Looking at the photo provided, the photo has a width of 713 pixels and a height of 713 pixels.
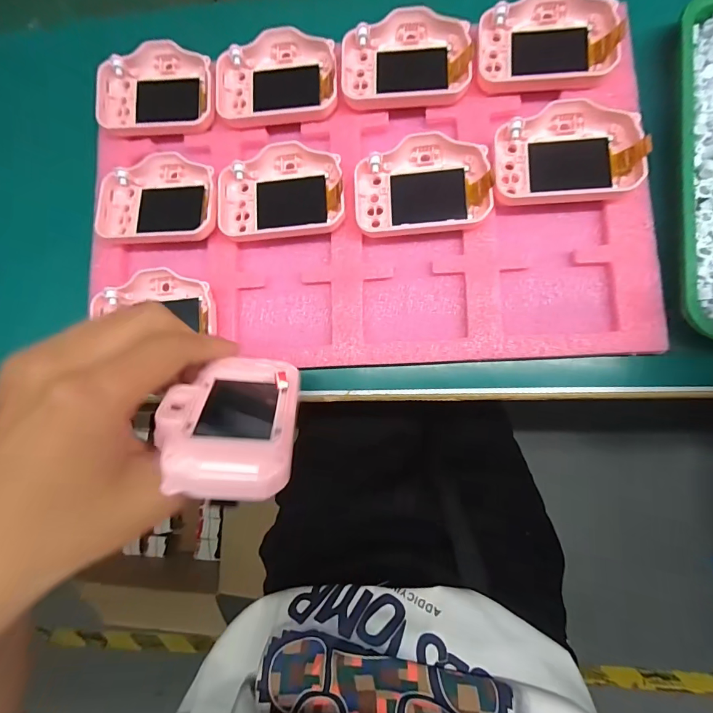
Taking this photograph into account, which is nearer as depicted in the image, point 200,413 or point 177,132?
point 200,413

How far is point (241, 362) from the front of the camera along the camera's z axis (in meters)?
0.20

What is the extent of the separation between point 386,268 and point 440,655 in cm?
29.8

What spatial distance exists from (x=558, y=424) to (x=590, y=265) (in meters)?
1.11

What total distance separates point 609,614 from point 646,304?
125.6 cm

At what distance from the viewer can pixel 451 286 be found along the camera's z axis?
252 mm

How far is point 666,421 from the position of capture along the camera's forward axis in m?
0.98

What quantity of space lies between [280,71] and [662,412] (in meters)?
1.15

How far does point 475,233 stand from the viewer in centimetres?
24.8

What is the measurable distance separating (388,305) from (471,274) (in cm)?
5.6

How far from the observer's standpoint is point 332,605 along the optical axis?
323 millimetres

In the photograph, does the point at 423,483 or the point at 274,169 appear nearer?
the point at 274,169

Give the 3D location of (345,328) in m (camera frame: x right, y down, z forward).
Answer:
(-0.007, -0.018, 0.249)

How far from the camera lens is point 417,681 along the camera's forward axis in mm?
287

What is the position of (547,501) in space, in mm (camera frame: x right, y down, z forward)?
(611, 465, 1243)

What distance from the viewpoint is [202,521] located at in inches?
36.82

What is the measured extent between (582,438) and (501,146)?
114.5cm

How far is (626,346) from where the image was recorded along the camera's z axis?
22.5cm

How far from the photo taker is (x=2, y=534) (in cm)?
14.1

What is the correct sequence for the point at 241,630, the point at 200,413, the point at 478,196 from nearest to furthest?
the point at 200,413
the point at 478,196
the point at 241,630

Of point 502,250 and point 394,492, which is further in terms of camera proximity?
point 394,492

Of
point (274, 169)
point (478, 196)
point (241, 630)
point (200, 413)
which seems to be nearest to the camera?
point (200, 413)

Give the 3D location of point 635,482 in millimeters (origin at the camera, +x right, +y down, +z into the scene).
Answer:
(761, 344, 1057)
